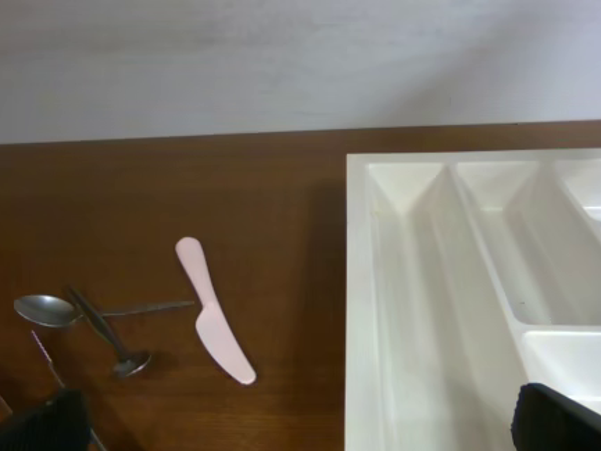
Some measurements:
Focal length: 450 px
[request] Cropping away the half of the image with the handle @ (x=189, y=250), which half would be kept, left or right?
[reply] right
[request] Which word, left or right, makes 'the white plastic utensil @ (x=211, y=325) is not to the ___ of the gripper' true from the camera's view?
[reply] right
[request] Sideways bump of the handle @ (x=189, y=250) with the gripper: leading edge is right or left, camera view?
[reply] left
